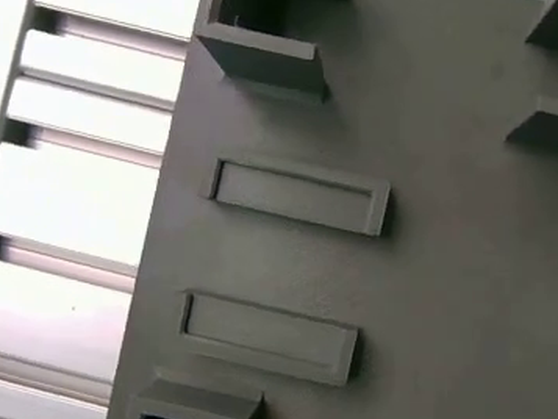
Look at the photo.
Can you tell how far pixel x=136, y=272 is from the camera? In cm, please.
Looks like 21 cm.

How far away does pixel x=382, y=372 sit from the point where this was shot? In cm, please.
That's 20 cm.

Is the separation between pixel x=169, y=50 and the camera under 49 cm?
Yes.

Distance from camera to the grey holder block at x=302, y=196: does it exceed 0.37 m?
No.

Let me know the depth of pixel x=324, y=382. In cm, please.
Maybe 19 cm.

